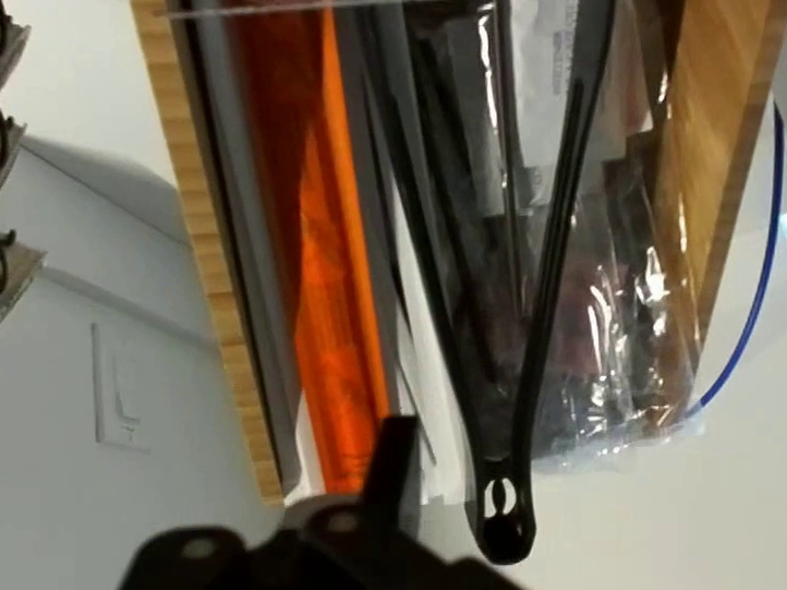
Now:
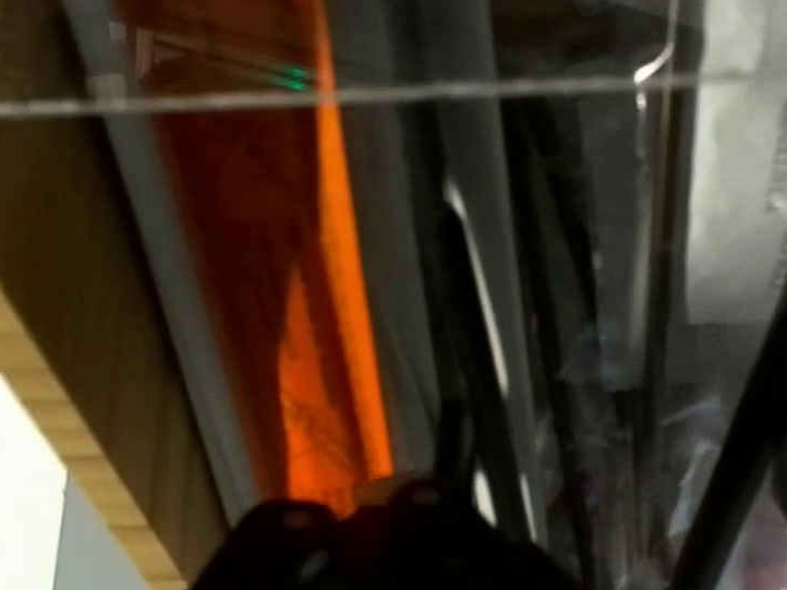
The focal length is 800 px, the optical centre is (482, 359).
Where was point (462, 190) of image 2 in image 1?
[395, 81]
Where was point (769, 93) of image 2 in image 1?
[546, 29]
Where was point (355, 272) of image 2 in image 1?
[343, 133]
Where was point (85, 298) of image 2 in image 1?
[205, 142]
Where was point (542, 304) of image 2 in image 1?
[439, 166]
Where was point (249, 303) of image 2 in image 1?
[281, 158]
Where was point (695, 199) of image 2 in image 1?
[517, 90]
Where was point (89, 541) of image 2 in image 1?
[6, 558]
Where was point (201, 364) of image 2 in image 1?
[247, 205]
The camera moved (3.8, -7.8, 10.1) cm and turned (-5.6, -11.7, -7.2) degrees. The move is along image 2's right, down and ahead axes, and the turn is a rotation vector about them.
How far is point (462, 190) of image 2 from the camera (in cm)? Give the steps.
Same point in image 1: (395, 81)
Lens distortion: small
Without the rotation = (395, 81) rotated by (5.6, 11.7, 7.2) degrees = (601, -10)
Shift in y = -10 − 190 = -200 px
Pixels from centre = -10 − 359 = -369 px
Depth = (focal length × move down − pixels from centre × move ahead) ÷ shift = (800 × (-7.8) − (-369) × 10.1) ÷ (-200) = (-6240 − (-3726.9)) ÷ (-200) = -2513.1 ÷ (-200) = 12.6 cm
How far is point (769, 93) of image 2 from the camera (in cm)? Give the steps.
Same point in image 1: (546, 29)
Lens distortion: small
Without the rotation = (546, 29) rotated by (5.6, 11.7, 7.2) degrees = (773, -62)
Shift in y = -62 − 93 = -155 px
Pixels from centre = -62 − 359 = -421 px
Depth = (focal length × move down − pixels from centre × move ahead) ÷ shift = (800 × (-7.8) − (-421) × 10.1) ÷ (-155) = (-6240 − (-4252.1)) ÷ (-155) = -1987.9 ÷ (-155) = 12.8 cm
